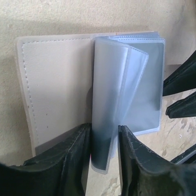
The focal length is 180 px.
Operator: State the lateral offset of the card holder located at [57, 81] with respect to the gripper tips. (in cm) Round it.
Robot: left 3cm
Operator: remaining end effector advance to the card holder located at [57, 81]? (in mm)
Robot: 10mm
